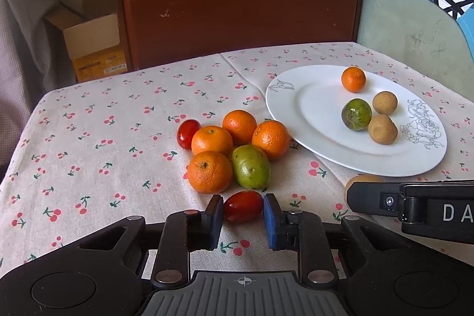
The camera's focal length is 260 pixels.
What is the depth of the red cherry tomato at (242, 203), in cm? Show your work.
Actual size ≈ 2.0 cm
Opposite edges: (241, 190), (245, 223)
Size in the image = √((245 - 241)² + (223 - 190)²) = 33 px
Depth = focal length × actual size / size in the image = 260 × 2.0 / 33 = 15.8 cm
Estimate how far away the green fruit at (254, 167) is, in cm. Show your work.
Actual size ≈ 2.6 cm
Opposite edges: (233, 167), (270, 167)
Size in the image = 270 - 233 = 37 px
Depth = focal length × actual size / size in the image = 260 × 2.6 / 37 = 18.3 cm
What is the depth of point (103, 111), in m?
0.266
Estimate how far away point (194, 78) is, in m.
0.324
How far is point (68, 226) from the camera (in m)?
0.147
